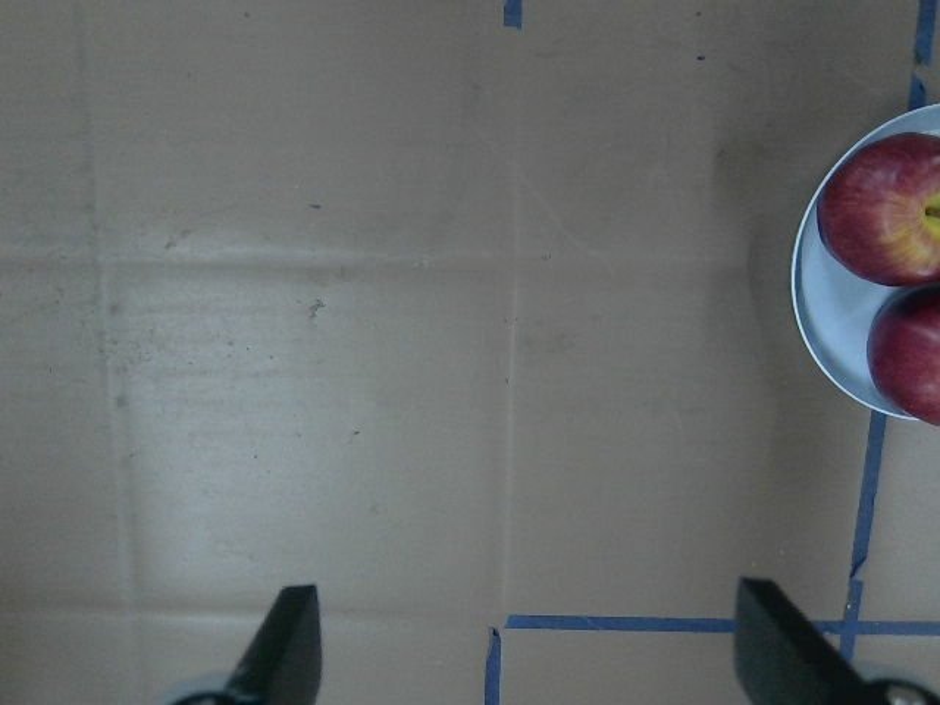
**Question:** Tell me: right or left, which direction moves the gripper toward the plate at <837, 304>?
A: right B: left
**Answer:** A: right

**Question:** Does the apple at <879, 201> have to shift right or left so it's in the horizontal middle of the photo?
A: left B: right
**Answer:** A: left

